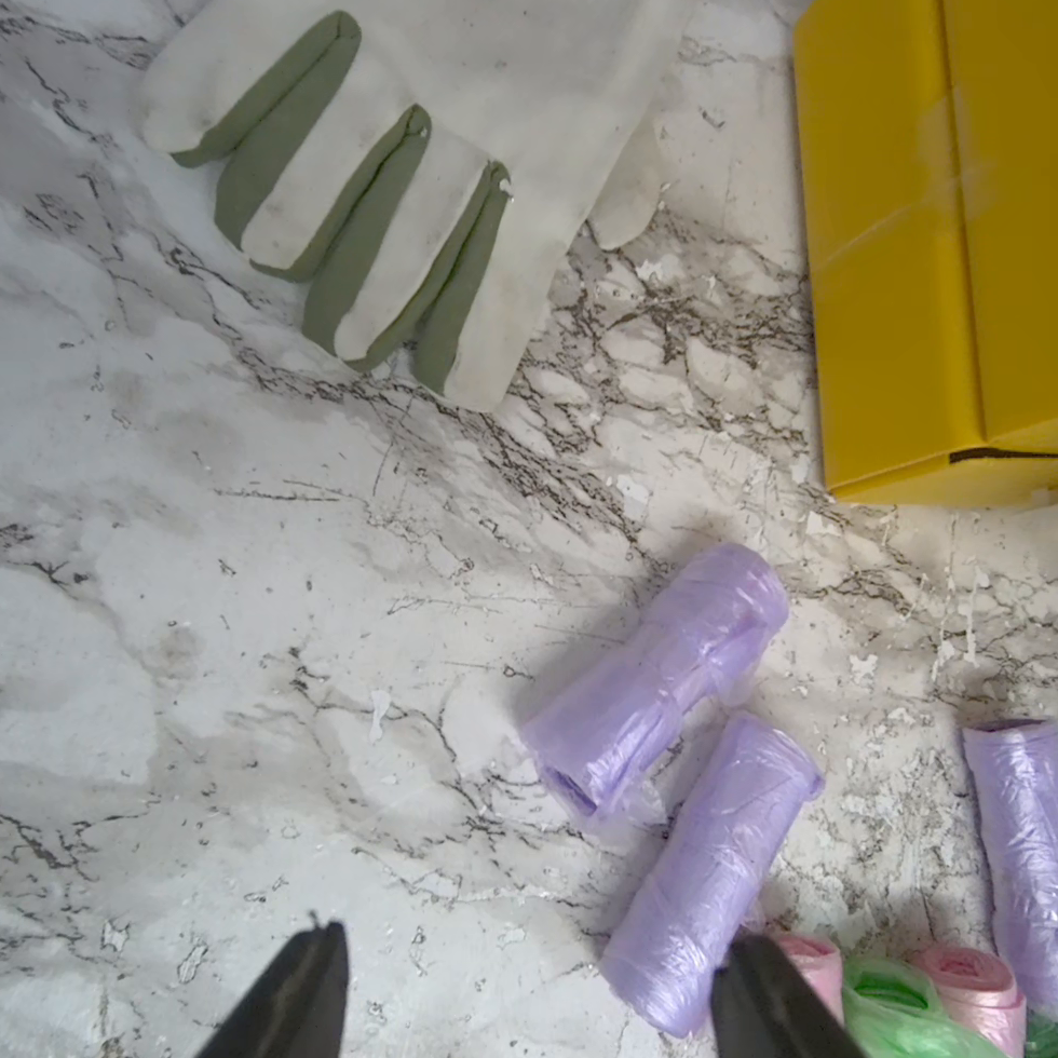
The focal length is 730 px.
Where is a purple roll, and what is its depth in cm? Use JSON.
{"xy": [690, 905], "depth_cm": 23.6}
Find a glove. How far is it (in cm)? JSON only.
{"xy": [417, 77], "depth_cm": 26.0}
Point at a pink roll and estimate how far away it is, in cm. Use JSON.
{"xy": [978, 990], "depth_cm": 26.8}
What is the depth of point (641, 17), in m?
0.29
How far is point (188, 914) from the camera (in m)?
0.21
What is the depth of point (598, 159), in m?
0.27
